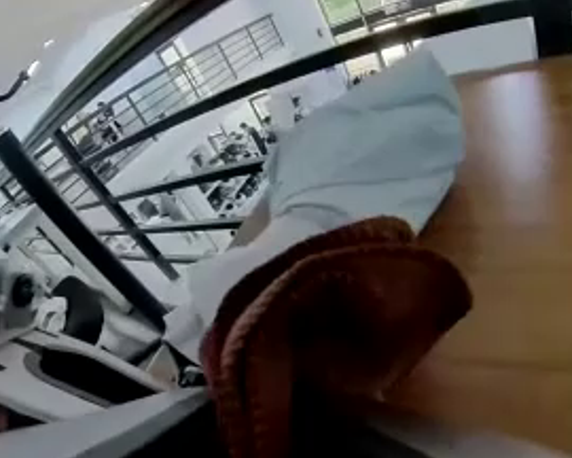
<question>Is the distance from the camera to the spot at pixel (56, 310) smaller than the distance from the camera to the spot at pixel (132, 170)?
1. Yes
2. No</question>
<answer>1</answer>
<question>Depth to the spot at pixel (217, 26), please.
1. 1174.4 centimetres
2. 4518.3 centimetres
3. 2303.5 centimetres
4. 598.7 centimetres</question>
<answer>4</answer>
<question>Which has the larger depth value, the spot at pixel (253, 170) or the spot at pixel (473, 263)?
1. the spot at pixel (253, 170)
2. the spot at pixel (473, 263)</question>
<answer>1</answer>
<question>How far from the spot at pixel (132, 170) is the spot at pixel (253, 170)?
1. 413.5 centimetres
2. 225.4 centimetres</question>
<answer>1</answer>
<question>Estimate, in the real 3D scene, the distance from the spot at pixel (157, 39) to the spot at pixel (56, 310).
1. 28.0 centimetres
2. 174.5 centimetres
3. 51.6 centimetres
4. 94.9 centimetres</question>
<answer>4</answer>
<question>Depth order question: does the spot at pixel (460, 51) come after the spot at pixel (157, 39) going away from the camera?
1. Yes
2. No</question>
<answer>2</answer>
